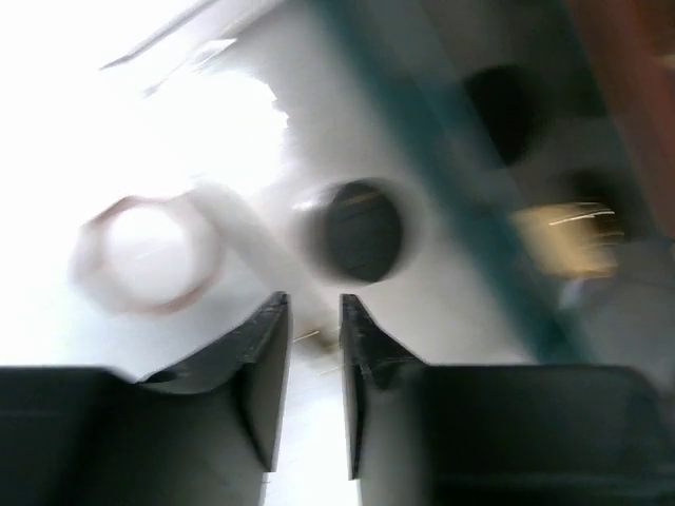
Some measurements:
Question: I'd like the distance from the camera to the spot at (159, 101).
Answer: 22.6 centimetres

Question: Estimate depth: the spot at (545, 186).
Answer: 30.5 centimetres

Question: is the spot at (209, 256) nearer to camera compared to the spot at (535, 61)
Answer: yep

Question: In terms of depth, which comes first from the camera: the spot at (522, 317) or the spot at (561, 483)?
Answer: the spot at (561, 483)

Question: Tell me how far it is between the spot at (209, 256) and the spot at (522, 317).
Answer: 24.3 centimetres

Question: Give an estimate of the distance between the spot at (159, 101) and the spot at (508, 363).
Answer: 31.0 centimetres

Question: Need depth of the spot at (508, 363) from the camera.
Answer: 33.0 centimetres

